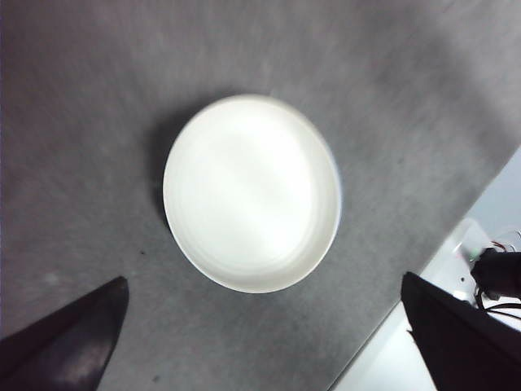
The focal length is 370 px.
Find the true width of the white plate at (253,193). In centimeters, please.
20.1 cm

Give me the range from the camera to the white plate at (253,193). In centimeters, please.
40.7 cm

